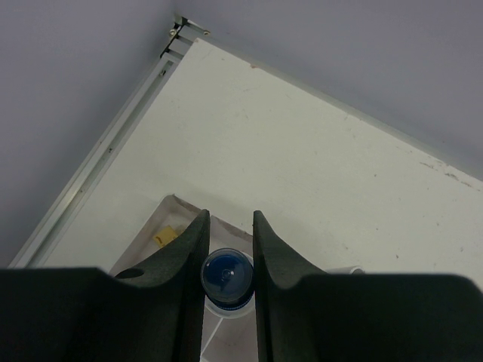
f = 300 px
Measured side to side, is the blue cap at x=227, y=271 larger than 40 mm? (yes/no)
No
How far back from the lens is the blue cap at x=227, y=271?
That's 10.5 cm.
